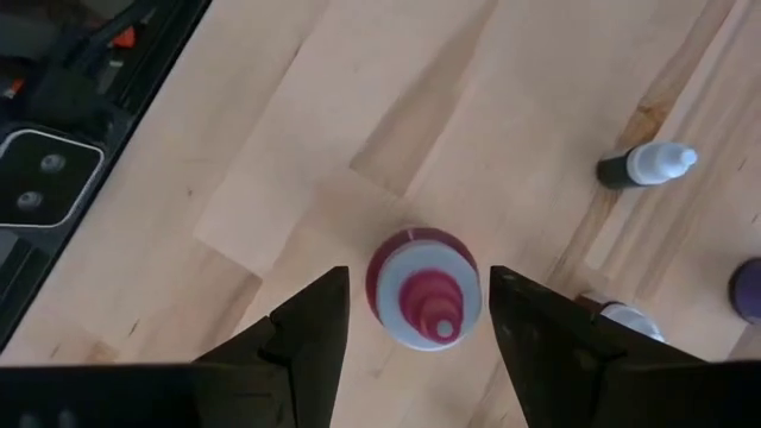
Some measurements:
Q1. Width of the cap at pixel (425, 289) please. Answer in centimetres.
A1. 1.5 centimetres.

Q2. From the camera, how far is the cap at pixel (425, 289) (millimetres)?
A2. 90 millimetres.

